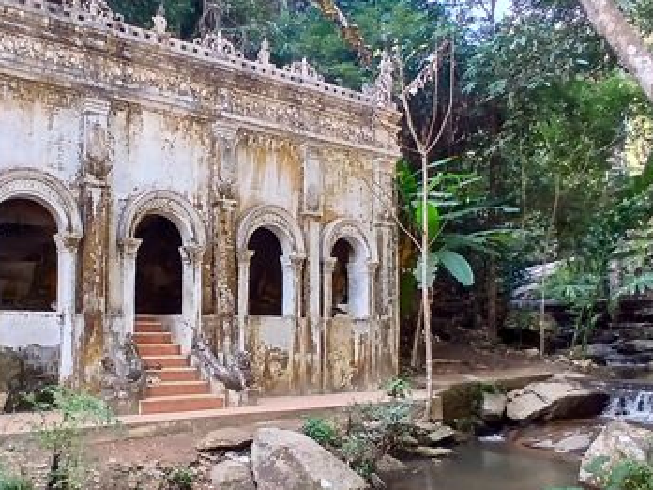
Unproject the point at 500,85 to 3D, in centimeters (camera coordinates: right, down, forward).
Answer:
(418, -389, 1851)

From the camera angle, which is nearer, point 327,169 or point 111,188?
point 111,188

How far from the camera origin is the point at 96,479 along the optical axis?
21.3 feet

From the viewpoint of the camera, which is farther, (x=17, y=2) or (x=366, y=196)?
(x=366, y=196)

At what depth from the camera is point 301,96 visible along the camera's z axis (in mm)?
12979

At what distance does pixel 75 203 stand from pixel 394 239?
22.7ft

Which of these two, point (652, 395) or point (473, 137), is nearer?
point (652, 395)

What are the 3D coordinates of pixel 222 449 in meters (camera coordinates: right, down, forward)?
(-1.29, 2.54, 8.42)

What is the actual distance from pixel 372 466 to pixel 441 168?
38.6 ft

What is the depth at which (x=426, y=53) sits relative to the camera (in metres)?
19.1

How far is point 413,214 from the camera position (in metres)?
15.1

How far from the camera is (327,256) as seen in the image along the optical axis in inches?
517

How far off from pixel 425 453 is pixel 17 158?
288 inches

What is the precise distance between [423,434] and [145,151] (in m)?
6.16

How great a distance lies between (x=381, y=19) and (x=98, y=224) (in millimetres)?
12020

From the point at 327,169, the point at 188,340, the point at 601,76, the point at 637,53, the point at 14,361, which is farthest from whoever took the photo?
the point at 601,76

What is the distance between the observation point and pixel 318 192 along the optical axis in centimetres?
1312

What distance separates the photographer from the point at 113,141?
33.7 feet

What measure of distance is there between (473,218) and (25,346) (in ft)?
47.0

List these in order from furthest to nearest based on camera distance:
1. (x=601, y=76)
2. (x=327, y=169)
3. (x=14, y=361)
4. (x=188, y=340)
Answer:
(x=601, y=76) > (x=327, y=169) > (x=188, y=340) > (x=14, y=361)

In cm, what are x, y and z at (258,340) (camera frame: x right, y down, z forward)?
(-120, 166, 1196)

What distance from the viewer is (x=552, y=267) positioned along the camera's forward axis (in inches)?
844

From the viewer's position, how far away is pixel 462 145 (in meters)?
20.8
